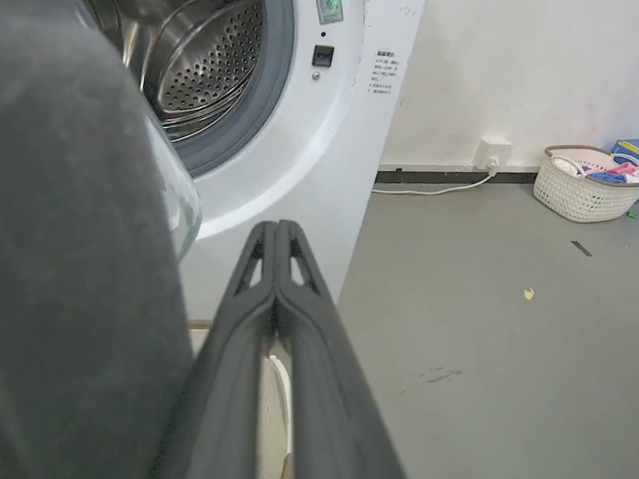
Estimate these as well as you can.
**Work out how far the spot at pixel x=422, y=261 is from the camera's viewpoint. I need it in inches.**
39

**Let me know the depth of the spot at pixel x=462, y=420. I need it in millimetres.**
675

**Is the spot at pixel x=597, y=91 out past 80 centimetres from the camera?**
Yes.

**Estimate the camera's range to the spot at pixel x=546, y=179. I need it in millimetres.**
1306

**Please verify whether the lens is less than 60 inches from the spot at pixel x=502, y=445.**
Yes.

